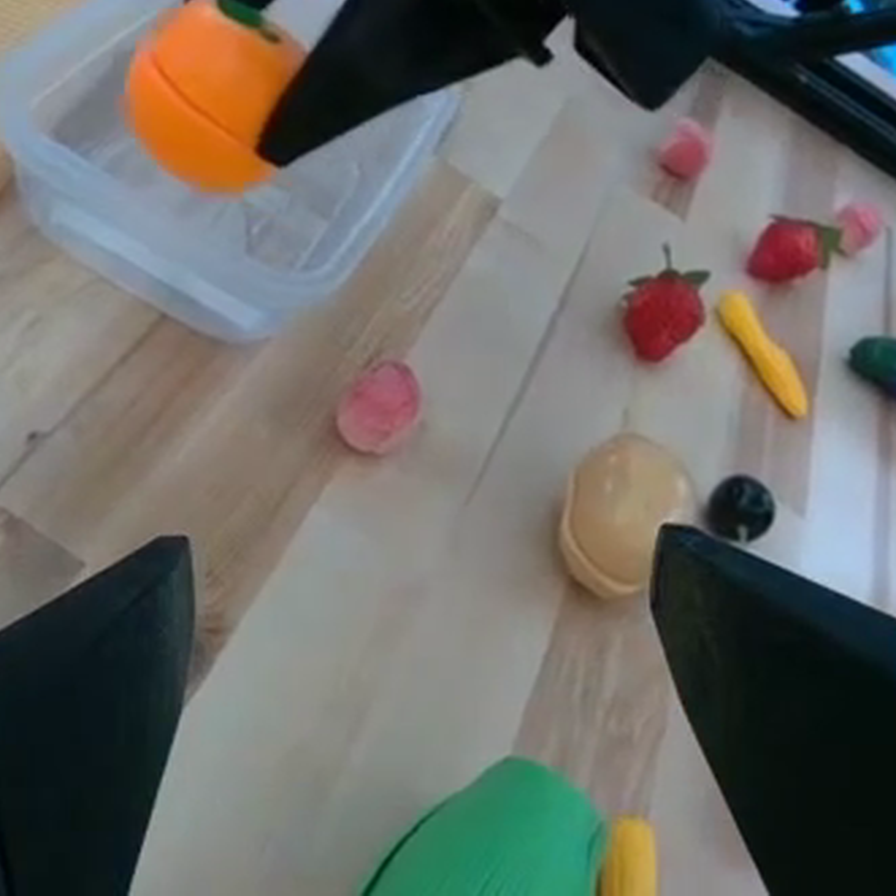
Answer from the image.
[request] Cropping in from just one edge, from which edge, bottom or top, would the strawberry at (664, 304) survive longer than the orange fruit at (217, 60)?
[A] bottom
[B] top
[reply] B
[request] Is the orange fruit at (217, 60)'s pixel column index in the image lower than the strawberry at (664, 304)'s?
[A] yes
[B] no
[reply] A
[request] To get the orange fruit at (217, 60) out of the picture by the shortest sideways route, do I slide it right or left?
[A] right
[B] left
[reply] B
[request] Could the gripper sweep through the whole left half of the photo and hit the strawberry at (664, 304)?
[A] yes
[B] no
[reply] B
